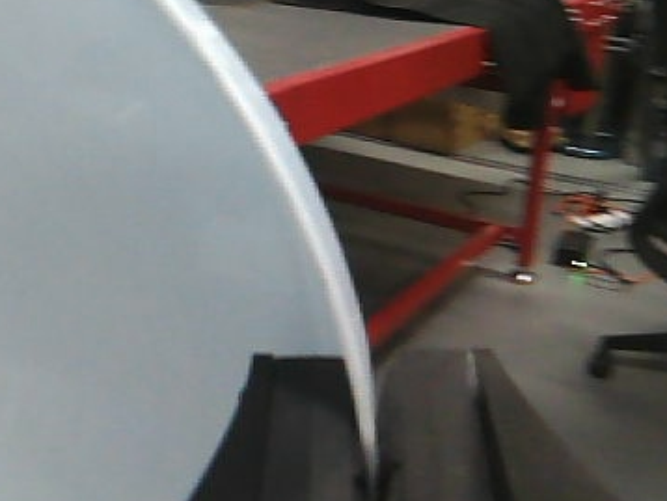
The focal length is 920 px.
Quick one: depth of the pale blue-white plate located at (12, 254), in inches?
About 6.0 inches.
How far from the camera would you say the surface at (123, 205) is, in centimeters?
About 13.7 centimeters.
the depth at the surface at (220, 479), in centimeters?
About 8.8 centimeters.
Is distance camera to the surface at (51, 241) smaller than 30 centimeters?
Yes.
